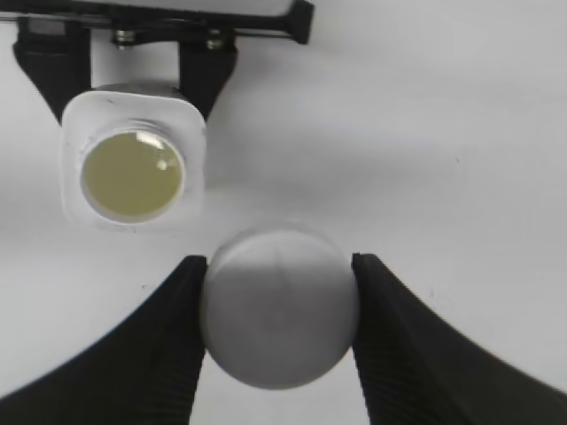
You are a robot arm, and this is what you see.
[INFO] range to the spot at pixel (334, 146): 29.7cm
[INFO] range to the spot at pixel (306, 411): 34.0cm
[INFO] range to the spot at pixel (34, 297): 27.4cm
